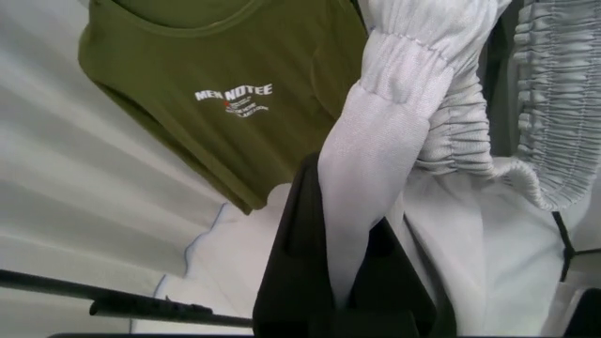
So is the spot at pixel <270, 156> further from the camera than 49 cm, would you say?
A: No B: Yes
Answer: B: Yes
Estimate the distance that separates the spot at pixel <96, 99> and the spot at pixel <336, 37>.
A: 45.8 cm B: 80.9 cm
Answer: B: 80.9 cm
Judging by depth only, is the spot at pixel <63, 73> nearer to the viewer than the spot at pixel <232, 240>?
A: Yes B: No
Answer: A: Yes
As seen in the photo, which lies farther from the camera: the spot at pixel <161, 105> or the spot at pixel <89, 32>?
A: the spot at pixel <161, 105> B: the spot at pixel <89, 32>
Answer: A: the spot at pixel <161, 105>
The spot at pixel <336, 37> vs the spot at pixel <96, 99>: is the first one nearer the camera?
A: No B: Yes
Answer: B: Yes
need distance the spot at pixel <270, 156> to the spot at pixel <161, 105>
A: 24.5 cm B: 50.3 cm C: 11.9 cm
Answer: A: 24.5 cm
